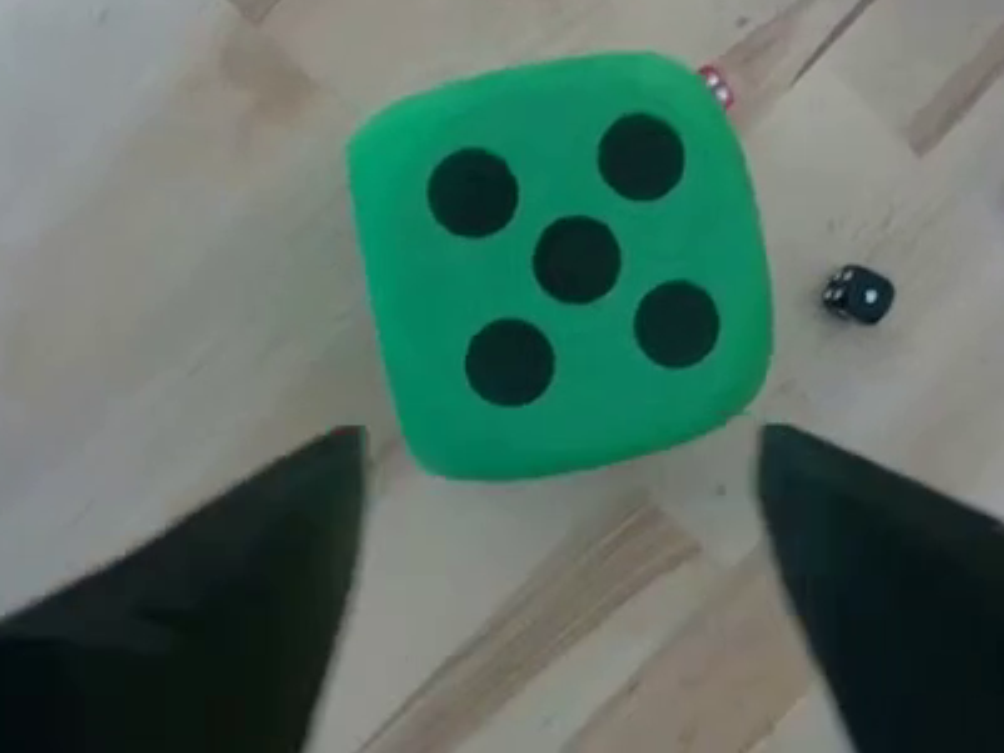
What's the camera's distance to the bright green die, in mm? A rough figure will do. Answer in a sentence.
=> The depth is 153 mm.
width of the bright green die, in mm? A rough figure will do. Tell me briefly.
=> 75 mm wide.
